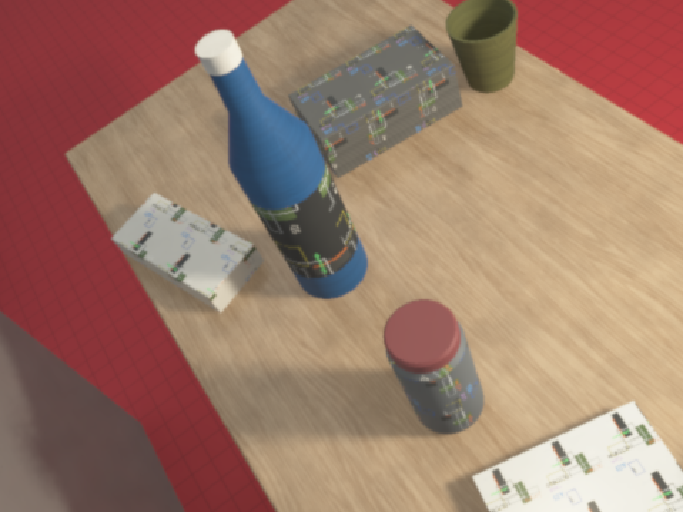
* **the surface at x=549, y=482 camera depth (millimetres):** 579
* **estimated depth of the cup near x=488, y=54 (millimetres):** 796
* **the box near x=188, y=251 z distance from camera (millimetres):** 801
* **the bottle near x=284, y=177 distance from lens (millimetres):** 606
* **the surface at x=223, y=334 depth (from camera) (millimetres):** 766
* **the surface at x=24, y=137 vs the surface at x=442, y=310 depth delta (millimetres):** 1594
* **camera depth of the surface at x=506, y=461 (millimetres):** 597
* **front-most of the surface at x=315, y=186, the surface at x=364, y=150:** surface at x=315, y=186
